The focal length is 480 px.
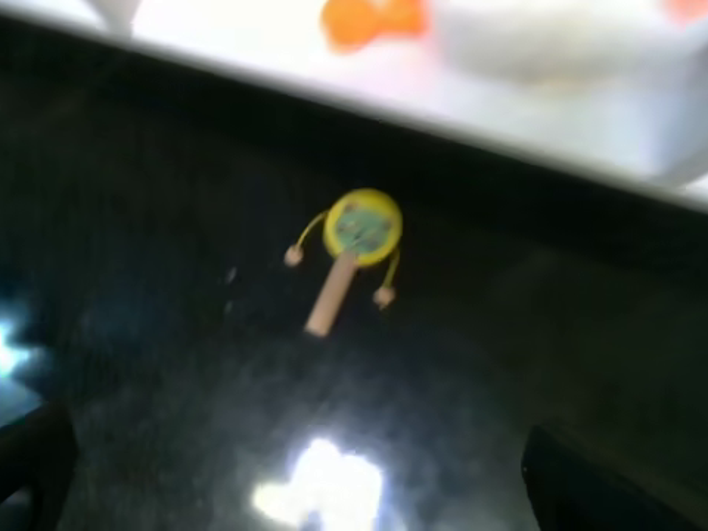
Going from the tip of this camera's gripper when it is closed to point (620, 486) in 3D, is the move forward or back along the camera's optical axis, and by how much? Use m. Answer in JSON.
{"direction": "back", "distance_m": 0.020}

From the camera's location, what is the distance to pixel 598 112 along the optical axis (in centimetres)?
24.6

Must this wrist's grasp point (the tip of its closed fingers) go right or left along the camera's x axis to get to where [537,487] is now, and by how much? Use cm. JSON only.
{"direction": "right", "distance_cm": 4.5}

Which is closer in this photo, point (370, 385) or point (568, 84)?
point (568, 84)

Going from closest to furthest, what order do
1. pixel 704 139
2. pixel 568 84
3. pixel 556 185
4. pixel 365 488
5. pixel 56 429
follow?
1. pixel 56 429
2. pixel 704 139
3. pixel 568 84
4. pixel 365 488
5. pixel 556 185

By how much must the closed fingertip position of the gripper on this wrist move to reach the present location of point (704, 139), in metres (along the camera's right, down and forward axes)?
(0.156, -0.084, 0.119)

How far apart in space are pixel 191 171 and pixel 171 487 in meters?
0.230

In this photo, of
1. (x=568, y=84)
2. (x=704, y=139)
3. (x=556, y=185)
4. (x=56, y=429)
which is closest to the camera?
(x=56, y=429)

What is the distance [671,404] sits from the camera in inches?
12.22

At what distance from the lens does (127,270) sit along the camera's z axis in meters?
0.352

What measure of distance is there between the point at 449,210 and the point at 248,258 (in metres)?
0.145

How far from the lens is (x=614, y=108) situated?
245 mm

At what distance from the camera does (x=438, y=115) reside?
254 mm

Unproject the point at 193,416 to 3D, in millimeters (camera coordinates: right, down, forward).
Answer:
(-113, 107, 329)

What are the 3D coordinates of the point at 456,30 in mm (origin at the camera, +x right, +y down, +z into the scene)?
(45, -106, 223)

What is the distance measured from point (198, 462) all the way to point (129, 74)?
1.013 ft

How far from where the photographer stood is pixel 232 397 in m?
0.330

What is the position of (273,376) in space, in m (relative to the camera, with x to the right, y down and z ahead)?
(-0.056, 0.077, 0.330)

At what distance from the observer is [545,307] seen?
1.066 feet

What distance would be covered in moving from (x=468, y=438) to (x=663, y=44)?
23.2cm

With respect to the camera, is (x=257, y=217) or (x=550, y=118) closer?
(x=550, y=118)

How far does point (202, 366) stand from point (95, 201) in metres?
0.161

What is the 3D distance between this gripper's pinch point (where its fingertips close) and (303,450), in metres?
0.241

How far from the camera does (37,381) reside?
1.124 feet

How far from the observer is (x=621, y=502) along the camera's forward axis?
76mm

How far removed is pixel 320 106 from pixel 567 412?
0.266 metres

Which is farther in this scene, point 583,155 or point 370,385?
point 370,385
